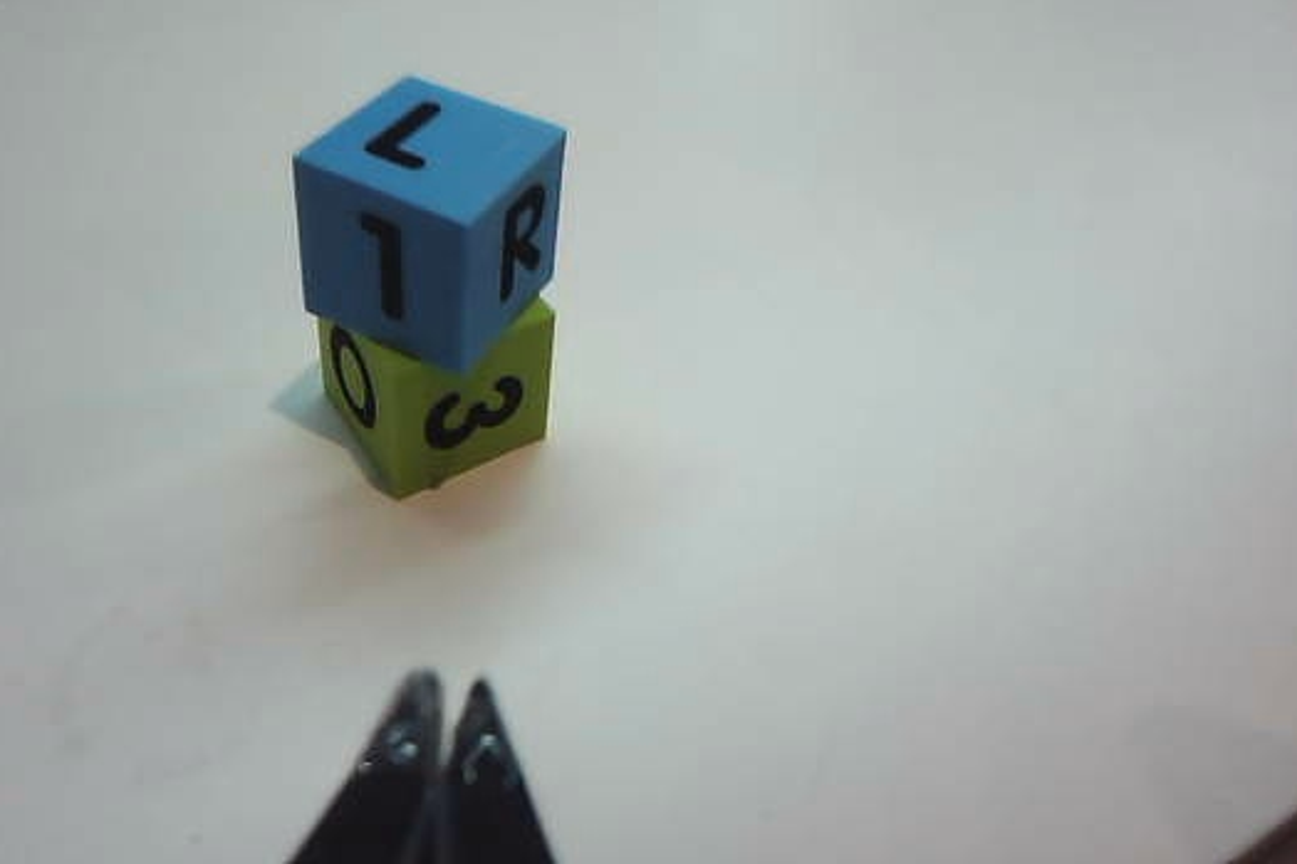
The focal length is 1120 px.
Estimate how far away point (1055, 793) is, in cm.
26.2
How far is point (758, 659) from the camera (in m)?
0.284
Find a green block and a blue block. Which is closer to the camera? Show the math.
Green block: at (426, 424), depth ≈ 30.5 cm
Blue block: at (431, 194), depth ≈ 26.4 cm
Depths: 26.4 < 30.5
Closer: blue block
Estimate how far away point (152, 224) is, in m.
0.408
